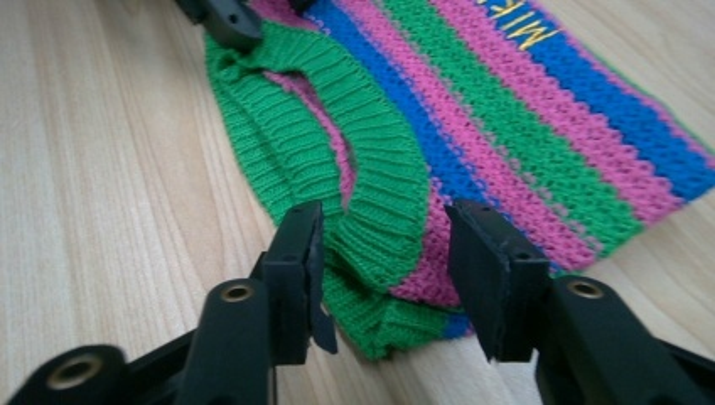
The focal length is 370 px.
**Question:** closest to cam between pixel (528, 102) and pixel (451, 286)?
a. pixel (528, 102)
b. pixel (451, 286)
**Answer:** b

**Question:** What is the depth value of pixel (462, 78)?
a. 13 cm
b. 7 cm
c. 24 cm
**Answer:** a

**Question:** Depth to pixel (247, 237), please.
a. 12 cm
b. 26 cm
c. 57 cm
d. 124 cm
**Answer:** a

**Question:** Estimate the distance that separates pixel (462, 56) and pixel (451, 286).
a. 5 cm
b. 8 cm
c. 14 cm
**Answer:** b

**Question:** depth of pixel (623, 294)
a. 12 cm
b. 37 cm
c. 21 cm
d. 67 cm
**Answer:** a

